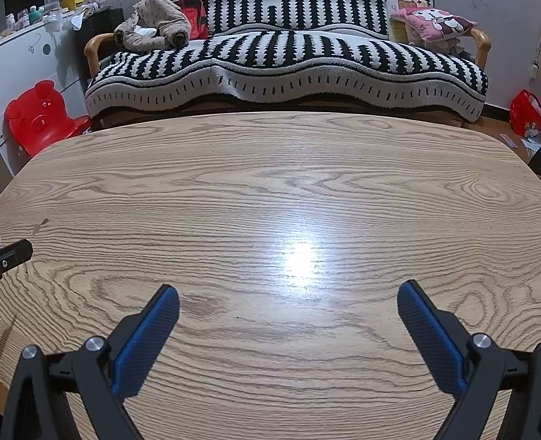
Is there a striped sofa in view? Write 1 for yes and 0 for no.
1
